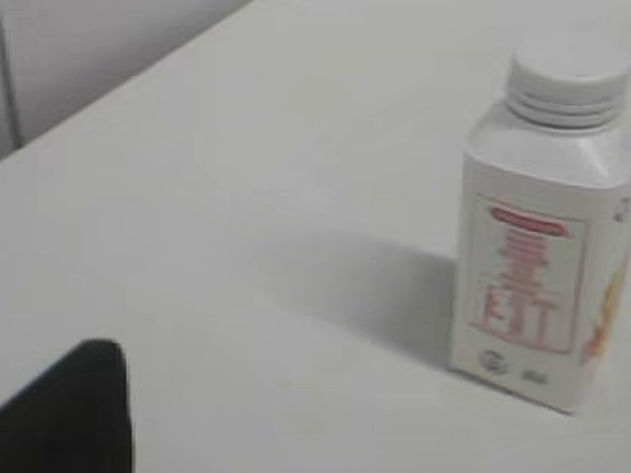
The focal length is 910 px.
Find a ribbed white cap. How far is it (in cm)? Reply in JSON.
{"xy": [568, 76], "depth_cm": 30.4}
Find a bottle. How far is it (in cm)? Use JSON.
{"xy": [555, 154], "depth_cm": 30.7}
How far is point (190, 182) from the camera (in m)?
0.46
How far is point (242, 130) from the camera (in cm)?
50.3
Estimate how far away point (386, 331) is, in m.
0.37
